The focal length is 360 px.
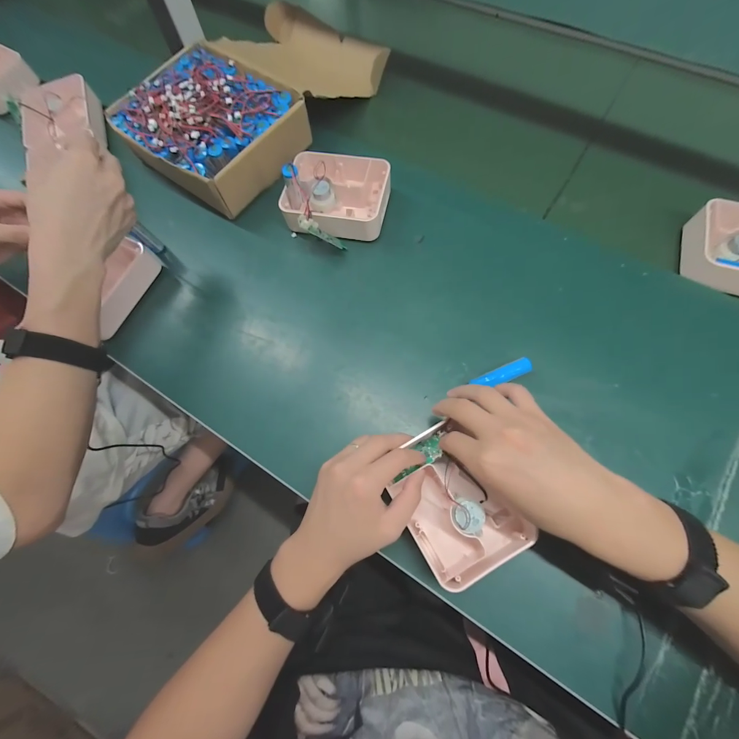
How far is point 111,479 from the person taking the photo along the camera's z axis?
0.56 metres

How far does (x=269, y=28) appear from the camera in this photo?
1.957 ft

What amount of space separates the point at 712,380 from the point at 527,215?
0.920ft

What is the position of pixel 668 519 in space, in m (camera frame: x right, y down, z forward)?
(0.208, 0.104, 0.251)

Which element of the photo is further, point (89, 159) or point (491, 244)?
point (491, 244)

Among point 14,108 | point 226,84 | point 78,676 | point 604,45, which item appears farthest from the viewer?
point 78,676

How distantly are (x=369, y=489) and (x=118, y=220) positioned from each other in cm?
35.8

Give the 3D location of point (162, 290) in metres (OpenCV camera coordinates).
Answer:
(-0.278, -0.107, 0.484)

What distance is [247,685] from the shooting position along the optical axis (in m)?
0.29

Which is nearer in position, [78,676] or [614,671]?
[614,671]

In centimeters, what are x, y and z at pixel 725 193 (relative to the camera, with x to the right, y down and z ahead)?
(46.8, -23.1, 47.4)

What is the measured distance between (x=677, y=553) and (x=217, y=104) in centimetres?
64.4

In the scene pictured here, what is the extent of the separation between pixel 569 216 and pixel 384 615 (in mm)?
576

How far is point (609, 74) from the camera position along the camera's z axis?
663 mm

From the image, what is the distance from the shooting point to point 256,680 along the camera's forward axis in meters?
0.29

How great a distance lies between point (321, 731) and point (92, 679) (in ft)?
2.99

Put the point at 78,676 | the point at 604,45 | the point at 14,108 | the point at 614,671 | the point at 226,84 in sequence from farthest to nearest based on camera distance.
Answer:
1. the point at 78,676
2. the point at 604,45
3. the point at 14,108
4. the point at 226,84
5. the point at 614,671

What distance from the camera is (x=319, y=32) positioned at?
0.60 m

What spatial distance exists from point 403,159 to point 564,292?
277 mm

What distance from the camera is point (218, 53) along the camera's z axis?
0.51m

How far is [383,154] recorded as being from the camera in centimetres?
49.9

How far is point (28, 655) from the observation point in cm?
81.4
